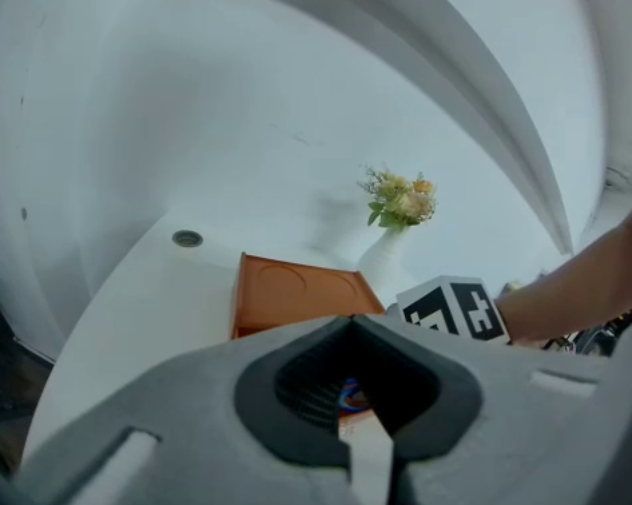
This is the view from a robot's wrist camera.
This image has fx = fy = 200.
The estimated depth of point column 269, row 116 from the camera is 41.2cm.
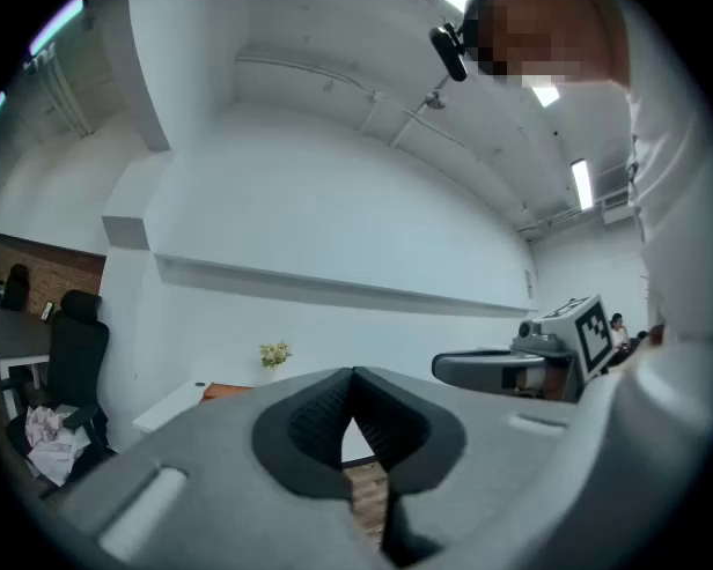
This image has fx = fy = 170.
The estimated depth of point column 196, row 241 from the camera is 81.9cm.
